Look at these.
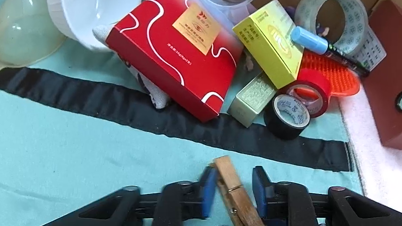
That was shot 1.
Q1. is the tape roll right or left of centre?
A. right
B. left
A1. A

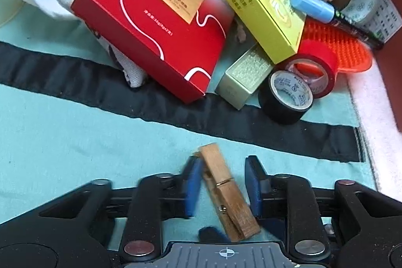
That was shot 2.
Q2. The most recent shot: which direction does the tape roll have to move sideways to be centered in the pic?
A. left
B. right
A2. A

